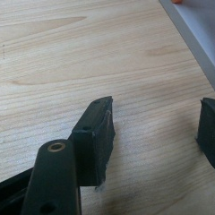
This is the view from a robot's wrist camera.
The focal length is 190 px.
Estimate the distance from the camera to the counter at (39,67).
A) 5.5 inches B) 9.1 inches C) 15.0 inches
A)
Estimate the distance from the camera to the point at (102,202).
A) 3.6 inches B) 7.9 inches C) 37.4 inches D) 17.2 inches
A)
Quick one: how much further out is the point at (121,28) than the point at (175,67)?
A) 2.0 inches B) 4.3 inches C) 1.0 inches D) 0.5 inches
C)
